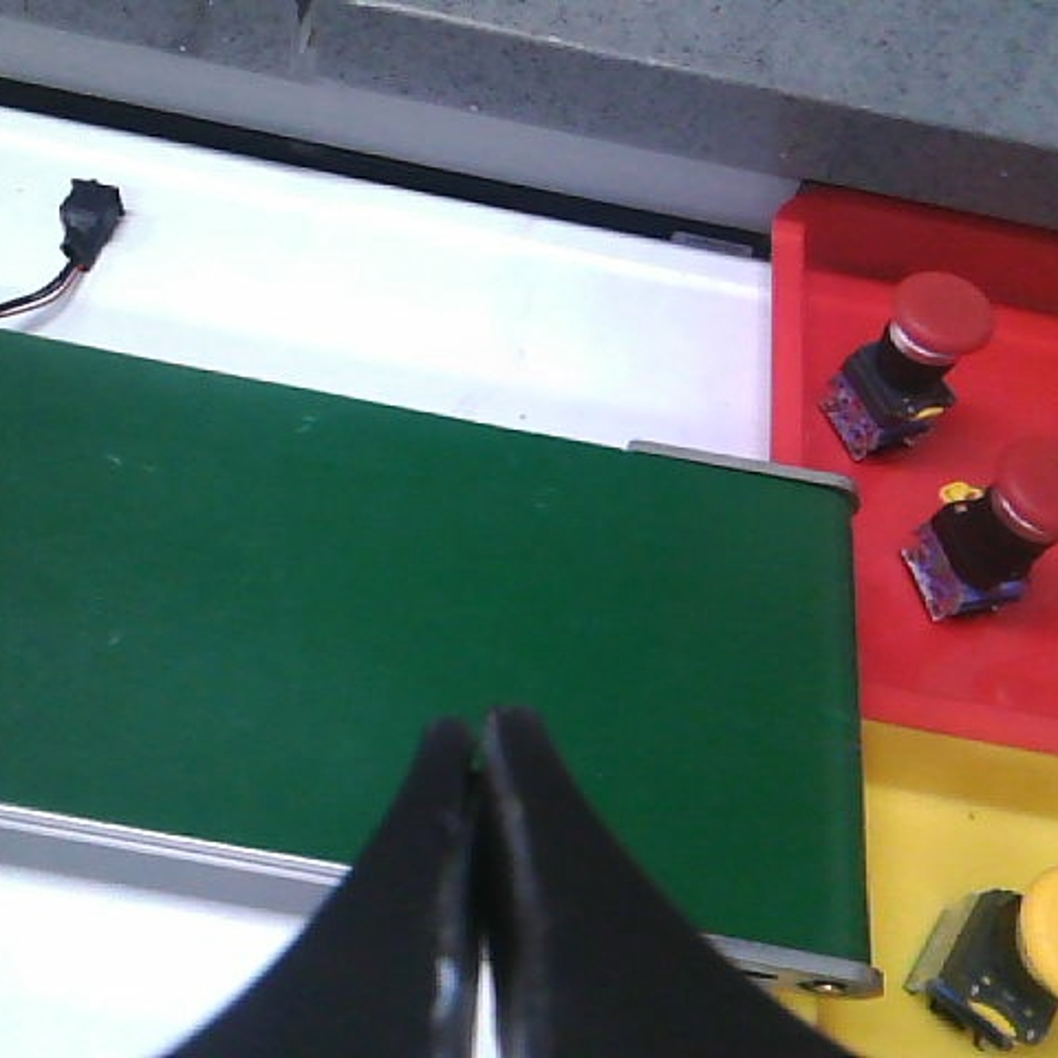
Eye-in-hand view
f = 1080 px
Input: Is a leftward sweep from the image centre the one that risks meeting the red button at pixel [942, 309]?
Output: no
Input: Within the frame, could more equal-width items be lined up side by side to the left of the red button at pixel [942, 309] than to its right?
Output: yes
